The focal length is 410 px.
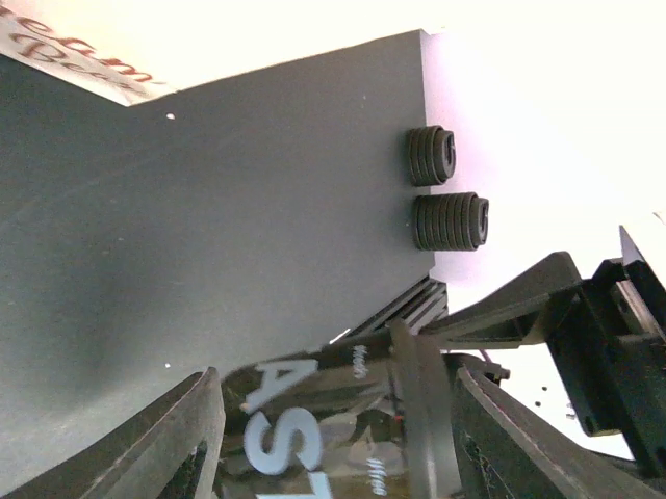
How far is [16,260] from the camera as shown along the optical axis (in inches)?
7.65

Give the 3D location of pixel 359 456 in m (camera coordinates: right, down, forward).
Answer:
(0.009, 0.076, 0.151)

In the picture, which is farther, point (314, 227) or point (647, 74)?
point (647, 74)

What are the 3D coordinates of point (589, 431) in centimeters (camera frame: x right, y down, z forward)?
(12.4, 8.7, 19.7)

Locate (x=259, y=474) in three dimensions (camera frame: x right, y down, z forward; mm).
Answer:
(-29, 88, 161)

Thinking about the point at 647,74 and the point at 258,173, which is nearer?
the point at 258,173

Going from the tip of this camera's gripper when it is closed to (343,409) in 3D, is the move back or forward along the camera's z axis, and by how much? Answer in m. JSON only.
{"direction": "forward", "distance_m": 0.061}

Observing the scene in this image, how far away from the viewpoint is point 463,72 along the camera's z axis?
68.3 centimetres

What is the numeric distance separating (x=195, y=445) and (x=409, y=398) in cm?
9.0

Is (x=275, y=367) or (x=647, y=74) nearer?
(x=275, y=367)

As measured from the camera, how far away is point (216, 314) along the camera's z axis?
302mm

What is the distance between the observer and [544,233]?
67.4 cm

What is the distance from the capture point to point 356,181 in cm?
47.8

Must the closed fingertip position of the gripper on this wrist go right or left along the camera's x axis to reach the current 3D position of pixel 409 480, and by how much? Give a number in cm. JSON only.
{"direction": "right", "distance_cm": 2.6}

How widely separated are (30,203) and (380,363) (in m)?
0.184

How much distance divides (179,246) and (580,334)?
241mm

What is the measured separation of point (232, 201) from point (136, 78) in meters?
0.125

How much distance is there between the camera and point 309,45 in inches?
6.58

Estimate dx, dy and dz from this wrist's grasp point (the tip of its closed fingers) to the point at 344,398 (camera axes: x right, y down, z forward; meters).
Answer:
(0.004, 0.024, 0.063)

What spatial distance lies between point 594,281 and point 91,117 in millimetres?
273

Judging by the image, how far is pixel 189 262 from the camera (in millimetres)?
280

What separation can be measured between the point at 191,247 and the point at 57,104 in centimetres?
11.3

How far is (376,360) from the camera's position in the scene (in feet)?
0.537

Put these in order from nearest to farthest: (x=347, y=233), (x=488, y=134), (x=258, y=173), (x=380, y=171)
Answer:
(x=258, y=173) < (x=347, y=233) < (x=380, y=171) < (x=488, y=134)

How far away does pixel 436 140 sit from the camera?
1.920ft

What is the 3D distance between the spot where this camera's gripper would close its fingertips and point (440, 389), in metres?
0.077

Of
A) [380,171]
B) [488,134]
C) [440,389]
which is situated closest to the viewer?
[440,389]
